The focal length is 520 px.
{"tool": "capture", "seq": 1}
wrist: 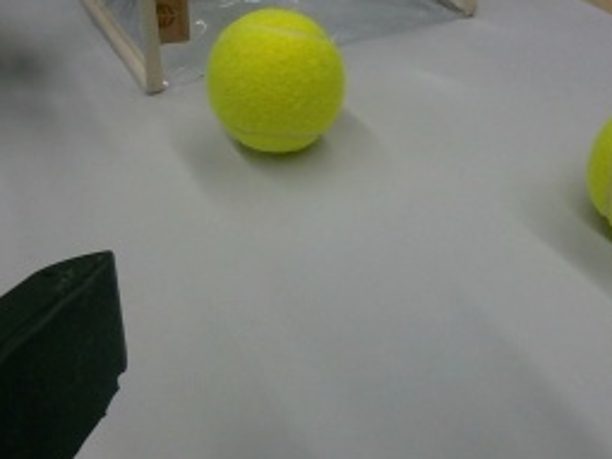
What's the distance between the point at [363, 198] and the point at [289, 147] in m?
0.044 m
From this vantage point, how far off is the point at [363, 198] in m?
0.250 m
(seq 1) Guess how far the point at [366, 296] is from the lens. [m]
0.210 m
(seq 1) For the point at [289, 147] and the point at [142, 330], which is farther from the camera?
the point at [289, 147]
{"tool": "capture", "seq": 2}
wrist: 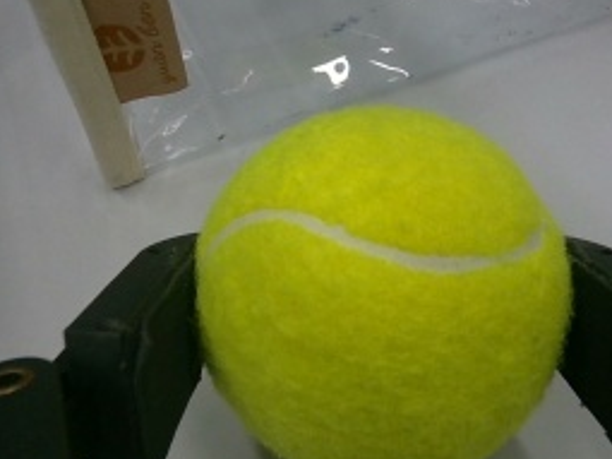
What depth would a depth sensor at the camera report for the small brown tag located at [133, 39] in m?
0.120 m
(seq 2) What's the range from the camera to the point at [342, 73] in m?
0.173 m
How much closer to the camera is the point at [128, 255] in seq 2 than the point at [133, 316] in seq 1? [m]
0.059 m
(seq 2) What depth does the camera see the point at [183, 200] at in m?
0.151 m
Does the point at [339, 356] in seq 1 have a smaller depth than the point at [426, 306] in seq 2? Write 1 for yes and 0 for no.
0
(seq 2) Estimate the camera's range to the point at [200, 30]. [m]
0.189 m
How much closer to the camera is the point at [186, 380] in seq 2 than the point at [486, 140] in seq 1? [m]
0.202 m
